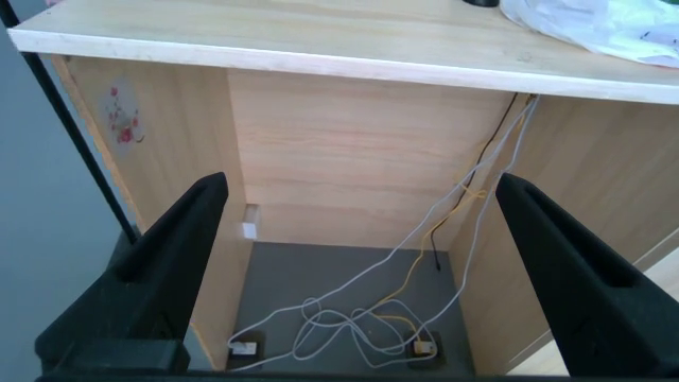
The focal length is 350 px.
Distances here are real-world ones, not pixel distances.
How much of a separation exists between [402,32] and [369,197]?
77.5 cm

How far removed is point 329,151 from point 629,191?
0.65 metres

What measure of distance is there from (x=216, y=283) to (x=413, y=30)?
2.429ft

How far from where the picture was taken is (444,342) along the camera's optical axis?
1099 millimetres

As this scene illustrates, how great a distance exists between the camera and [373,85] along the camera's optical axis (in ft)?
2.72

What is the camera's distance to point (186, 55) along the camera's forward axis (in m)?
0.29

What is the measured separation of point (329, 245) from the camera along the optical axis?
1.26m

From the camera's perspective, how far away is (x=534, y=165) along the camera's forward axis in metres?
0.81

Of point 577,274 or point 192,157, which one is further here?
point 192,157

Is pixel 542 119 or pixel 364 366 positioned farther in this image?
pixel 364 366

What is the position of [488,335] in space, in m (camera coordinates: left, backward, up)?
(-0.424, -0.989, -0.375)

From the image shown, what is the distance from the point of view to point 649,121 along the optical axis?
0.54m

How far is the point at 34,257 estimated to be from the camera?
115.8cm

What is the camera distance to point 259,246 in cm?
122.6

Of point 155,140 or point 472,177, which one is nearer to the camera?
point 155,140

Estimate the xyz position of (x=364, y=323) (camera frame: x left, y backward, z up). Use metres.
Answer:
(-0.083, -1.109, -0.380)

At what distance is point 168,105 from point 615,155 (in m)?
0.74

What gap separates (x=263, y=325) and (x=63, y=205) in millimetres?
892

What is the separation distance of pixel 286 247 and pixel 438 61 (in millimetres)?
1004

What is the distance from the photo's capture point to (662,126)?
52.1cm

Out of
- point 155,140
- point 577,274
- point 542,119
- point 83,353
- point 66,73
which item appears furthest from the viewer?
point 542,119

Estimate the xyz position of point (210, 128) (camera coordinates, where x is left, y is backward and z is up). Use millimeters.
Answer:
(263, -722, 152)

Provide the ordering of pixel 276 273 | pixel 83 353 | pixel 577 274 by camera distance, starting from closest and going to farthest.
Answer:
pixel 83 353
pixel 577 274
pixel 276 273
